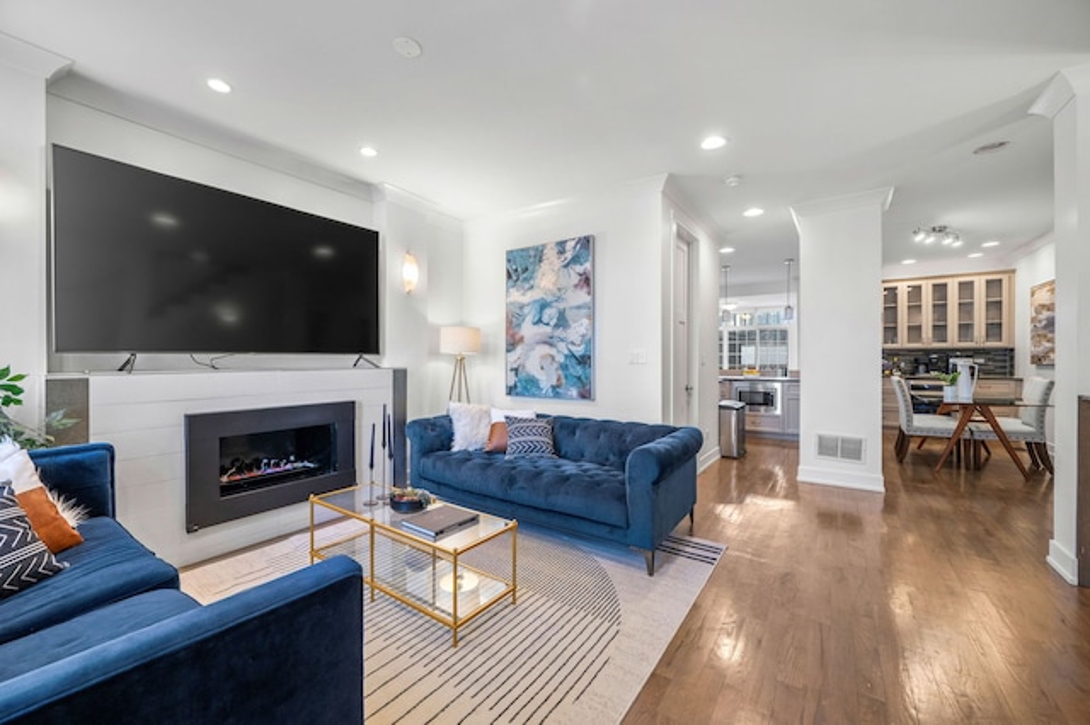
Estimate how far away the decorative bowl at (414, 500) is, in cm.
239.8
